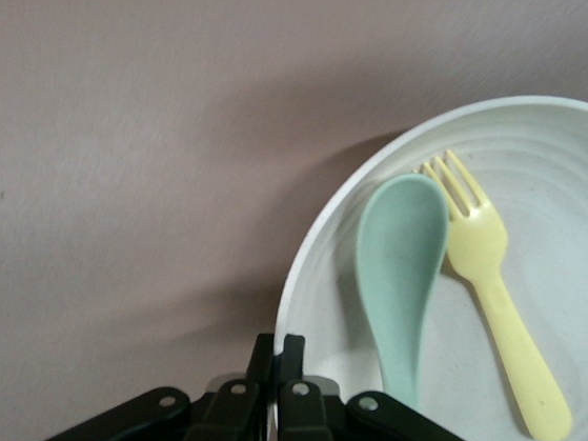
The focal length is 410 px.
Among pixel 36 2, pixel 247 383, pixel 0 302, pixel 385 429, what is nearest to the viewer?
pixel 385 429

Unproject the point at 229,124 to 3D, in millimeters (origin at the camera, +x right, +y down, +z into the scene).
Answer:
(-26, -40, 169)

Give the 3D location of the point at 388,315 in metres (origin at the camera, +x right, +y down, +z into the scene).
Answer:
(0.040, 0.040, 0.172)

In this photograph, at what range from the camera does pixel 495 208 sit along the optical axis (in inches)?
7.06

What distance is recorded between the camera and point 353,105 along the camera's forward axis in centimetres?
17.0

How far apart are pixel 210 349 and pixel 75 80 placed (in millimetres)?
128

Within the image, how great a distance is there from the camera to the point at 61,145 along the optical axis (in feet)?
0.549

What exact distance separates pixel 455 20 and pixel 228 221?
12.7cm

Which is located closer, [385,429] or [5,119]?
[385,429]

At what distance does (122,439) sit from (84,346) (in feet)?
0.334

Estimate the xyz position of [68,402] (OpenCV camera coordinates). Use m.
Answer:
(-0.104, 0.085, 0.191)

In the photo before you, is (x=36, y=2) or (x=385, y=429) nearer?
(x=385, y=429)

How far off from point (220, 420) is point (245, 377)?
0.98 inches

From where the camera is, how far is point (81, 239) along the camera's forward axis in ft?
0.576

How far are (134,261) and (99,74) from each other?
78 mm

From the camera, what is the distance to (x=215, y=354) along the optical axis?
0.189 metres

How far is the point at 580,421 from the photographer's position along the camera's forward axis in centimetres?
19.6

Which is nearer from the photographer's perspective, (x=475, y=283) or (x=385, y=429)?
(x=385, y=429)

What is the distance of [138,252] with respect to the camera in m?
0.178

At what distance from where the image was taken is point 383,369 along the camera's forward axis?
173 millimetres

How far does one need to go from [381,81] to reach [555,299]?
0.438ft

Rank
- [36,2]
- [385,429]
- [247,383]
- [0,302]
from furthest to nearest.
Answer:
[0,302] > [36,2] > [247,383] > [385,429]

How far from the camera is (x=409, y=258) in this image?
6.71 inches
